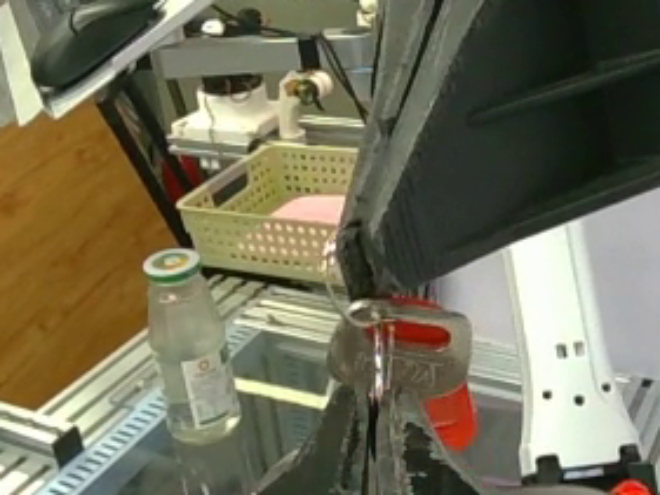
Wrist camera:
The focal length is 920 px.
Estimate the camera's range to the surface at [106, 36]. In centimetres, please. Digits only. 64.8
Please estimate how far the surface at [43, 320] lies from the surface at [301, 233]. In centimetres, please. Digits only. 133.8
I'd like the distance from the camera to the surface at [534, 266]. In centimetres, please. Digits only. 54.2
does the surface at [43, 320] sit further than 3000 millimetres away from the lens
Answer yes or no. no
